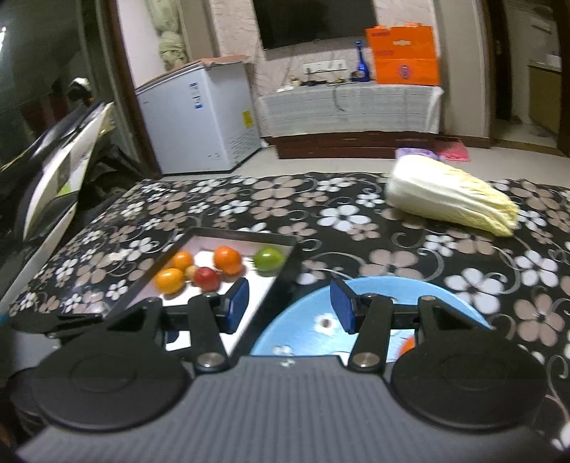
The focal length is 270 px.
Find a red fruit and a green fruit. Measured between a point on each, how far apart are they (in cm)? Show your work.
Red fruit: at (206, 279), depth ≈ 29.8 cm
Green fruit: at (268, 259), depth ≈ 31.2 cm
Gap across the image ≈ 7.6 cm
Depth gap = 31.2 - 29.8 = 1.4 cm
Distance = √(gap across the image² + depth gap²) = √(7.6² + 1.4²) = 7.7 cm
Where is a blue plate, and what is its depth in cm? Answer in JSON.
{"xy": [309, 328], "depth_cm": 23.0}
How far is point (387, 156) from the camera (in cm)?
165.3
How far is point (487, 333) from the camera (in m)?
0.056
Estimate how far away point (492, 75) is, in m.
1.303
